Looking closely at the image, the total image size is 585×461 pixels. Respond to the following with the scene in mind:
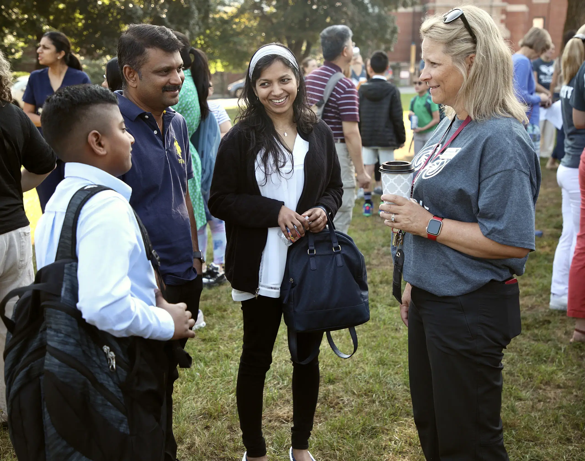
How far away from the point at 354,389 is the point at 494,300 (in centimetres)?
182

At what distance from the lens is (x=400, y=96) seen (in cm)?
793

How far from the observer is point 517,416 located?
3344 millimetres

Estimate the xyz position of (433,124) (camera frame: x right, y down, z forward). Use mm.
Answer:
(2017, -1516, 7980)

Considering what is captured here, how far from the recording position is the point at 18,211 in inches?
116

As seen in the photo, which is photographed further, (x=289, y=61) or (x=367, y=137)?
(x=367, y=137)

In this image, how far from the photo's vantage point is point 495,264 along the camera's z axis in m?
2.06

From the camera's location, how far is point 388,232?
281 inches

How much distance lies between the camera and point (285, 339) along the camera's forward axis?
14.5ft

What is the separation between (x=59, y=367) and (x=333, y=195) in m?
1.64

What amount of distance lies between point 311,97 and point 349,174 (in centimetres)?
89

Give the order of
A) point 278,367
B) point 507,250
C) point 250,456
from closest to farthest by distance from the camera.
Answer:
1. point 507,250
2. point 250,456
3. point 278,367

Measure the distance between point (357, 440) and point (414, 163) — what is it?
5.55ft

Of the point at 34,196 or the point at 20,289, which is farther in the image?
the point at 34,196

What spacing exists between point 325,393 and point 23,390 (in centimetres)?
237

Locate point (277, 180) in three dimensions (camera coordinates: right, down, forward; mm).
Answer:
(-68, -234, 2611)

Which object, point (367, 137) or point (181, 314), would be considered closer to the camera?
point (181, 314)

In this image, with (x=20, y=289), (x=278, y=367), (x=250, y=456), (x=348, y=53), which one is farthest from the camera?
(x=348, y=53)

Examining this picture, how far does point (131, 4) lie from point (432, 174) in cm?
1928

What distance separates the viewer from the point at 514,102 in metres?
2.04

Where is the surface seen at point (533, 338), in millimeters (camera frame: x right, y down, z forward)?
(1896, 853, 4395)

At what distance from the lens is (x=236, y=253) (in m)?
2.65

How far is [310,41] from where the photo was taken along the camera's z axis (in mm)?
33875
